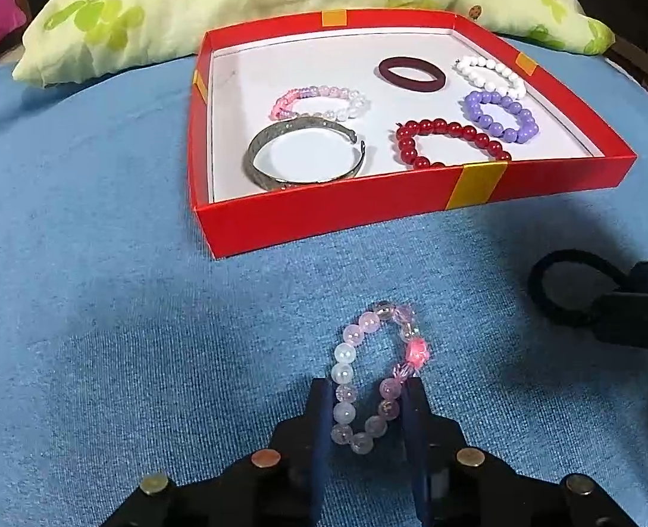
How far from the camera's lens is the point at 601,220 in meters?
0.173

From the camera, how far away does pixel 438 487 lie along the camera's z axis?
2.65 inches

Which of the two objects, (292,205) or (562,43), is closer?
(292,205)

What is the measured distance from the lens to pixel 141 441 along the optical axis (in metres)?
0.115

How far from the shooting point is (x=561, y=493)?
5.6 cm

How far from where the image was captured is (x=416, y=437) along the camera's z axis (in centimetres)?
8.8

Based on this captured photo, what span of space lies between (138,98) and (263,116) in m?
0.146

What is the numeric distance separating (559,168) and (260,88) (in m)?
0.210

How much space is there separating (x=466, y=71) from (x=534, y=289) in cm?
20.6

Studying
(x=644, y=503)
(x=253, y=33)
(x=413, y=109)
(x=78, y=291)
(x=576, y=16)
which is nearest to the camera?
(x=644, y=503)

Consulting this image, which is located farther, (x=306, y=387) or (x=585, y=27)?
(x=585, y=27)

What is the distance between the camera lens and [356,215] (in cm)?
16.2

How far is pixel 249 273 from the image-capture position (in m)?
0.157

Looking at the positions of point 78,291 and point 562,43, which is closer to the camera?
point 78,291

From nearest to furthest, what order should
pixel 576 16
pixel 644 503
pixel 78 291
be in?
pixel 644 503 → pixel 78 291 → pixel 576 16

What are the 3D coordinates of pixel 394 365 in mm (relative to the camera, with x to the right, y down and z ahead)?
(26, 38, 131)

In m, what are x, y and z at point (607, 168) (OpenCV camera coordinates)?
(0.174, -0.065, 0.173)

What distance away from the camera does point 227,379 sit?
0.130 m

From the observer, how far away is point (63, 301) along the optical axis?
152mm

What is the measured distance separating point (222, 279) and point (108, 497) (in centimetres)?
10.5

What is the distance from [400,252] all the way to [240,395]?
0.091m

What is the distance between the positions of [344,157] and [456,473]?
0.541 feet

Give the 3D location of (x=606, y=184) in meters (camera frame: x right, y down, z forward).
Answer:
(0.186, -0.058, 0.188)
